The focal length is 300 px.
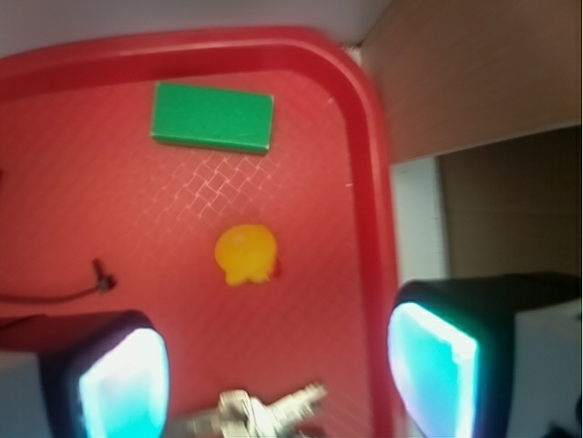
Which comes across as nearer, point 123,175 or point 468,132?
point 468,132

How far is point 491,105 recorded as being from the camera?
10.4cm

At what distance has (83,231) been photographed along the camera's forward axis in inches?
6.27

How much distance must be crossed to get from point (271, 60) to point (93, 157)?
110mm

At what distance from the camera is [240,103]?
0.156 meters

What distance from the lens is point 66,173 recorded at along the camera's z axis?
15.7cm

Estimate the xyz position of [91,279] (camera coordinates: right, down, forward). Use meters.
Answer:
(-0.102, 0.031, 0.161)

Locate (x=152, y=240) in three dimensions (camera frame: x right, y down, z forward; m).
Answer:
(-0.068, 0.009, 0.163)

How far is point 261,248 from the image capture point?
15.2 centimetres

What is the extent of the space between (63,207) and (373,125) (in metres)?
0.173

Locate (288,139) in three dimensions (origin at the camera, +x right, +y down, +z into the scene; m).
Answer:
(0.006, -0.047, 0.169)

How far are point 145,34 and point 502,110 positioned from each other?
0.163m

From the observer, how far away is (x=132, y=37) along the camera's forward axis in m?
0.145

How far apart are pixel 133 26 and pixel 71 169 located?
0.081 m

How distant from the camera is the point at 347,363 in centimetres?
17.7

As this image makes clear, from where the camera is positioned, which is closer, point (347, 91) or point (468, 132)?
point (468, 132)

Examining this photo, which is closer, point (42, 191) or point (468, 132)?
point (468, 132)

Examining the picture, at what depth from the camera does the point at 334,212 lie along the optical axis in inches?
6.80

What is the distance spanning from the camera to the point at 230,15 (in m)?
0.142

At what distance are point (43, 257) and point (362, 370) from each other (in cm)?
19.5

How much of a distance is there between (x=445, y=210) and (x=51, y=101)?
0.241 metres
